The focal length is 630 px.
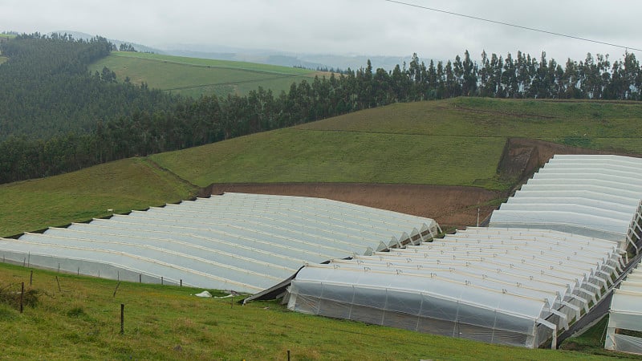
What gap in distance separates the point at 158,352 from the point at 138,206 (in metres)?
61.2

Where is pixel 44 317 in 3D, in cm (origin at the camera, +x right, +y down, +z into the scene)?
(-858, 425, 1941)

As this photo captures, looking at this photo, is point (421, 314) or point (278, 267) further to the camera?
point (278, 267)

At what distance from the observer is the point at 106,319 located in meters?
20.6

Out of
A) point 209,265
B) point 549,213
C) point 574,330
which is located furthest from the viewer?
point 549,213

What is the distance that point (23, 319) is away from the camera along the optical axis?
18844mm

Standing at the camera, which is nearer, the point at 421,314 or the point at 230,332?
the point at 230,332

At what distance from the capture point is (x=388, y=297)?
100ft

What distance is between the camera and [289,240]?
48375 millimetres

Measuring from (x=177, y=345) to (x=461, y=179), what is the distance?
63894 mm

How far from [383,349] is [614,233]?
117 ft

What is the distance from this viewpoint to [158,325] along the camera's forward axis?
837 inches

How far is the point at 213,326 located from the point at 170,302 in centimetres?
603

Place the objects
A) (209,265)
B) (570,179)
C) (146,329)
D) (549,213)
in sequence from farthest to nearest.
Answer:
(570,179)
(549,213)
(209,265)
(146,329)

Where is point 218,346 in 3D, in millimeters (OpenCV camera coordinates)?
(-3184, 5182, 19453)

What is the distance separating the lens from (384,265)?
3559 centimetres

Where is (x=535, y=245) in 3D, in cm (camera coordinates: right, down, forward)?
(1487, 448, 4331)

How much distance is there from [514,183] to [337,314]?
51.1 m

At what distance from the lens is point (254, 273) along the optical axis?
39.6m

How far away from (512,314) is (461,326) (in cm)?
239

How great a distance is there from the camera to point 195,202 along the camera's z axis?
7138cm

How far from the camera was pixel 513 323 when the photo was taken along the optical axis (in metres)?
27.3

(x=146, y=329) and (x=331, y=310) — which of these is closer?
(x=146, y=329)
